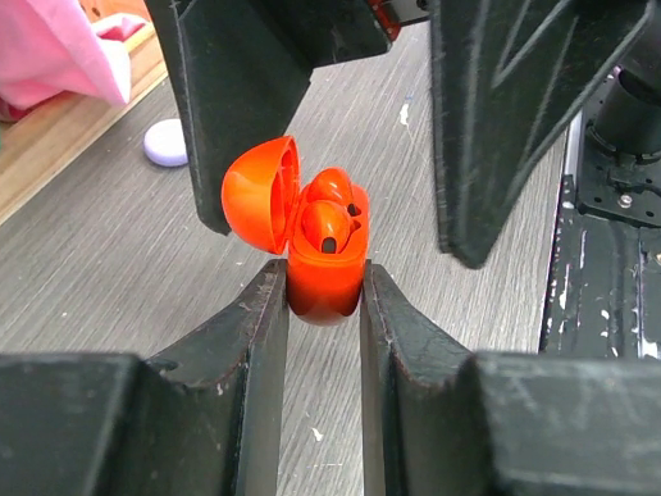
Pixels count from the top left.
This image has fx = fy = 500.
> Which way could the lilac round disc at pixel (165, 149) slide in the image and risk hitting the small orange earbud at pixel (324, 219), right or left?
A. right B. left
A
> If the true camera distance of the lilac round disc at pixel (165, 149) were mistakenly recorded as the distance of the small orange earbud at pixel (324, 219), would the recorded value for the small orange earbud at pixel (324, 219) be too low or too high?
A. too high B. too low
A
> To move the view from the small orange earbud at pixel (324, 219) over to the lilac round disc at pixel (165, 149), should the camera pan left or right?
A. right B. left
B
